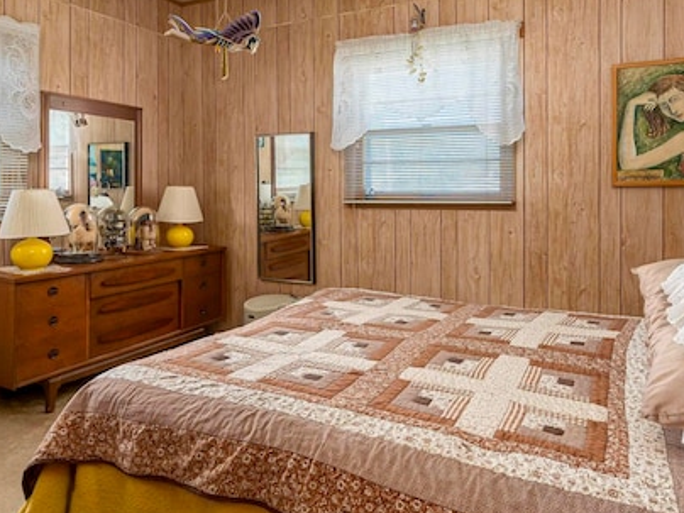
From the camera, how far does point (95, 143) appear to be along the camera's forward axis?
13.6ft

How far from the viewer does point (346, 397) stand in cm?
168

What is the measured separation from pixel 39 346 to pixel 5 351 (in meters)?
0.17

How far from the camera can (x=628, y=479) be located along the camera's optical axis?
1.23 metres

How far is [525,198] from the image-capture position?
376cm

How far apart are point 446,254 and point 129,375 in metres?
2.57

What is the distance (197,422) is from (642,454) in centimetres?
104

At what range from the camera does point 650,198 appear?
3.48 m

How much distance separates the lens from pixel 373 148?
4136mm

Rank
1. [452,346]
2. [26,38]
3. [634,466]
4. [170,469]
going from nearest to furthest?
[634,466] → [170,469] → [452,346] → [26,38]

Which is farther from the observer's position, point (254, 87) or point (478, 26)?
point (254, 87)

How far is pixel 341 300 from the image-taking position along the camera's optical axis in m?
3.12

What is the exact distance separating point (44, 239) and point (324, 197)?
187 cm

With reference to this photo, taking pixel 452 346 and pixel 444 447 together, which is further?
pixel 452 346

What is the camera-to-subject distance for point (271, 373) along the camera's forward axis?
73.5 inches

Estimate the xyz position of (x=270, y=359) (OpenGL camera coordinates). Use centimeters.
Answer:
(-24, -35, -202)

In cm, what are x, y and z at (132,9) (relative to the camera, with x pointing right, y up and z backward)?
(-152, 179, -444)

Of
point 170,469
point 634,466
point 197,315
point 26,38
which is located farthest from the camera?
point 197,315

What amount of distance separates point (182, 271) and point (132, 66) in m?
1.55

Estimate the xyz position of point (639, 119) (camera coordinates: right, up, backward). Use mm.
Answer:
(1596, 735, -3450)

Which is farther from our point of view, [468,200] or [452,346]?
[468,200]

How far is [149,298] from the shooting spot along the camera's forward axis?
13.1 feet

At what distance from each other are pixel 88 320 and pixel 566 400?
2827 millimetres
